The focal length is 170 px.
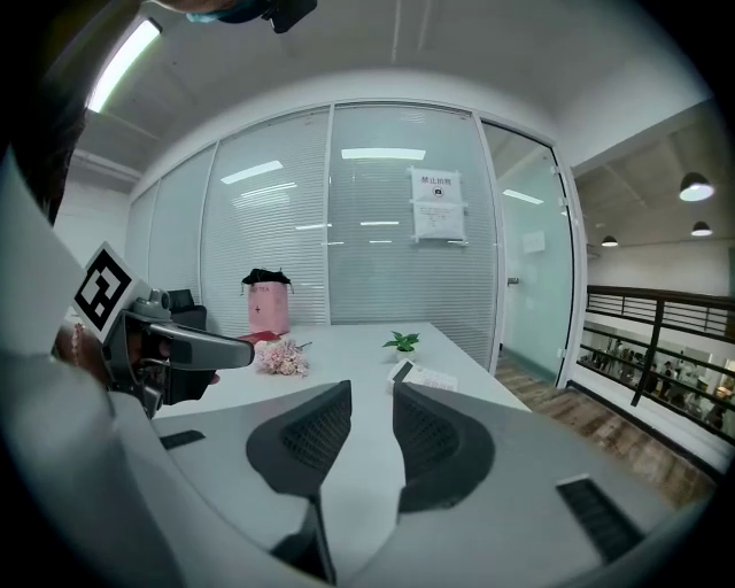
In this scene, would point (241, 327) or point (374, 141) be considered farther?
point (241, 327)

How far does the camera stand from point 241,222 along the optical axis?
3.392 ft

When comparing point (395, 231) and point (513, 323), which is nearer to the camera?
point (395, 231)

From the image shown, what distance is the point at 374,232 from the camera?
3.398 feet

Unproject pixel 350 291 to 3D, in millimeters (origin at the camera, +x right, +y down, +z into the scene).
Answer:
(-126, -39, 1067)

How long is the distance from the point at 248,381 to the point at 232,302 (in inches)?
38.63

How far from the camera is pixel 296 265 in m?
1.047

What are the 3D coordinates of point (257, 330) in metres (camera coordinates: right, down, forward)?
(-0.608, 0.175, 0.830)

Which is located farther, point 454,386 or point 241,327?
point 241,327

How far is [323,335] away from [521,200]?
8.356ft

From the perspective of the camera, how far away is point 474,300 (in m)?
1.068

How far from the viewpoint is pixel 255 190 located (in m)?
1.013

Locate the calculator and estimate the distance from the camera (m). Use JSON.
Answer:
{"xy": [422, 376], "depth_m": 0.397}

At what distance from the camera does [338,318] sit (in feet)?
3.546

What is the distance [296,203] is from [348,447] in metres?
1.250

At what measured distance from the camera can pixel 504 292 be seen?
3.401ft

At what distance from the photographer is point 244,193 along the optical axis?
1.017 metres

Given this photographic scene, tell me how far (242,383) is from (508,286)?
2778 millimetres
